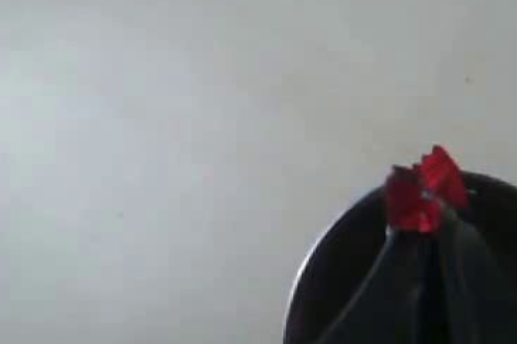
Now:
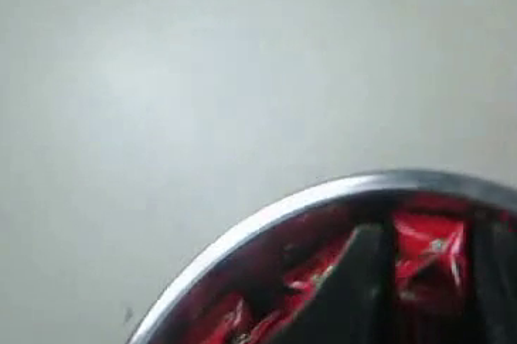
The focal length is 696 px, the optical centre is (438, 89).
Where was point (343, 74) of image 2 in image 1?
[112, 217]
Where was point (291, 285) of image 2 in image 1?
out of view
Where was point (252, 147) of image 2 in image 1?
out of view
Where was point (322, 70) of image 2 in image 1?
[85, 209]
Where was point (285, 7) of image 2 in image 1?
[47, 121]
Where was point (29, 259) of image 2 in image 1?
out of view
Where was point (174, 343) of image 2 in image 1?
out of view
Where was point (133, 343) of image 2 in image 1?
out of view
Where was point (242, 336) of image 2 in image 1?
out of view
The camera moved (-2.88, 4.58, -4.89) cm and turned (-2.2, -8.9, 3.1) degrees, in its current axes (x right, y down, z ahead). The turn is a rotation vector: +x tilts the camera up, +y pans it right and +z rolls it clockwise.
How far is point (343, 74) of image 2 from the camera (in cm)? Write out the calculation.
Same point in image 1: (112, 217)
Lens distortion: small
Without the rotation = (112, 217) rotated by (2.2, 8.9, -3.1) degrees = (243, 197)
Disparity in y = 197 - 74 = 123 px
Pixels from centre = 197 - 89 = 108 px
Depth = (focal length * move down - pixels from centre * move ahead) / disparity = (696 * 4.58 - 108 * (-4.89)) / 123 = (3187.68 - (-528.12)) / 123 = 3715.8 / 123 = 30.2 cm
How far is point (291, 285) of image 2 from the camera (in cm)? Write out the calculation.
Same point in image 1: out of view, so can't triangulate
Estimated depth ≈ 26.9 cm
